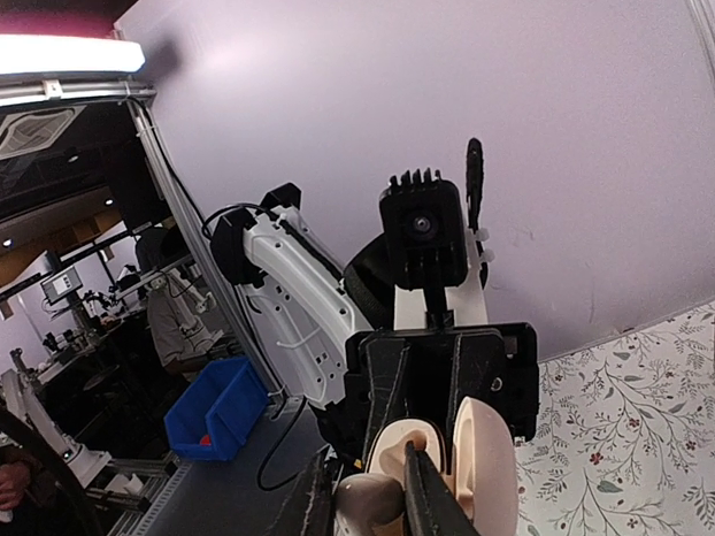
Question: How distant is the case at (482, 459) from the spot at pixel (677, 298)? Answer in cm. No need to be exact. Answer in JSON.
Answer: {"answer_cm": 76}

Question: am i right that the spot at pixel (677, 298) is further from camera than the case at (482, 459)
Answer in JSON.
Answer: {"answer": true}

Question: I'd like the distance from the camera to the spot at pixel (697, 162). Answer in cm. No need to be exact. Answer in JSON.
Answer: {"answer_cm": 49}

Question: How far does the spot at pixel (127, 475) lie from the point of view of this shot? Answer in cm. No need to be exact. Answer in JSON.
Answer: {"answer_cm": 72}

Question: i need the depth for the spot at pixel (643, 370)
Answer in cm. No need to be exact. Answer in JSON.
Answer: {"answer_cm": 47}

